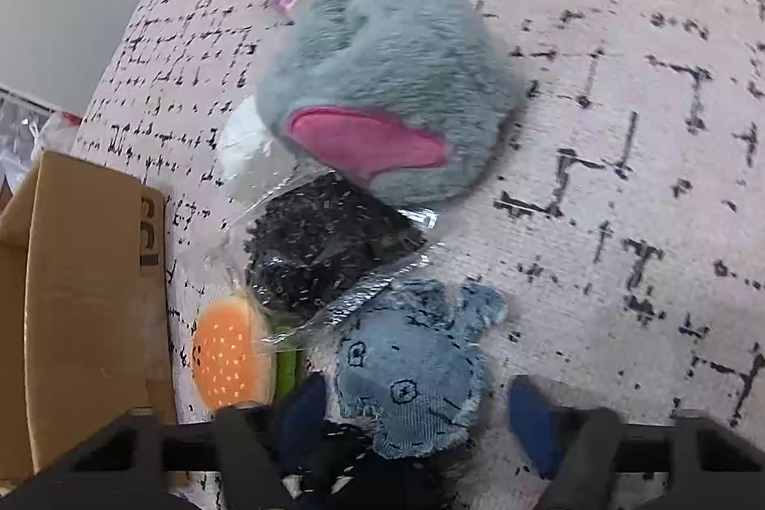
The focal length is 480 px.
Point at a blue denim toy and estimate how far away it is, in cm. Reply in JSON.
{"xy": [410, 378], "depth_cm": 15.1}
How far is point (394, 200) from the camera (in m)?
0.168
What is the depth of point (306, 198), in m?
0.179
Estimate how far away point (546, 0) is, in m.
0.174
